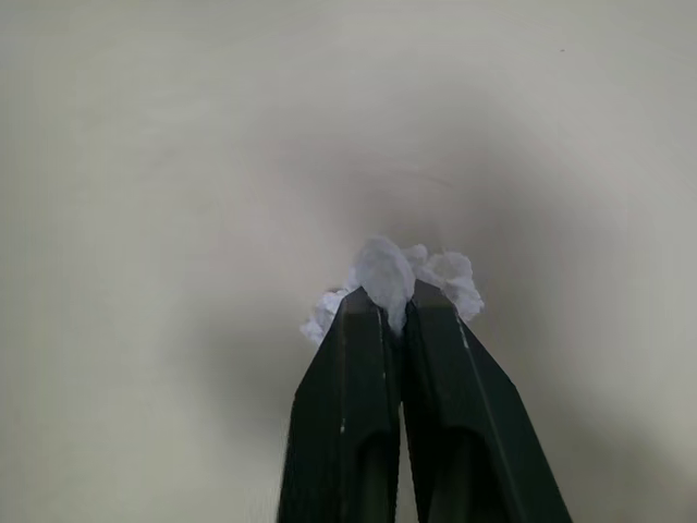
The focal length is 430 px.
Q: Between pixel x=388, y=178 and pixel x=297, y=391, which is nearer the lens?
A: Pixel x=297, y=391.
Q: Between pixel x=217, y=317 and pixel x=410, y=150, which is nearer the lens?
A: Pixel x=217, y=317.
Q: Checking: how far is pixel x=440, y=266 from my camera right now?
A: 11.7 cm.
Q: In this picture, how far from the camera is pixel x=151, y=328?
A: 11.2 cm.
Q: Please give distance of pixel x=151, y=328 from pixel x=217, y=317.
A: 1.7 cm.
Q: From where this photo was taken, how far away is pixel x=347, y=215?
A: 12.9 cm.
